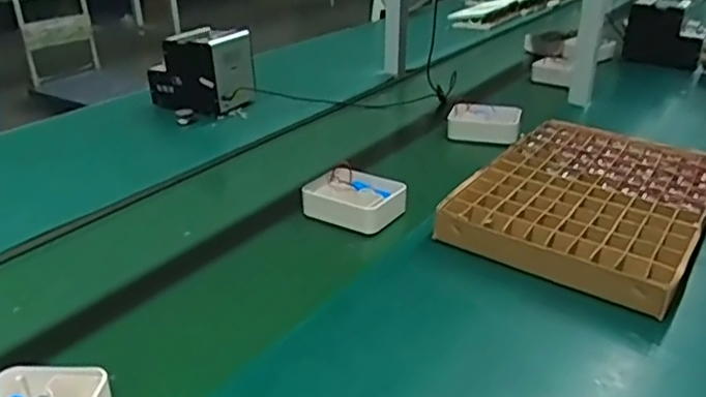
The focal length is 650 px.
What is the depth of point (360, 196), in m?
0.902
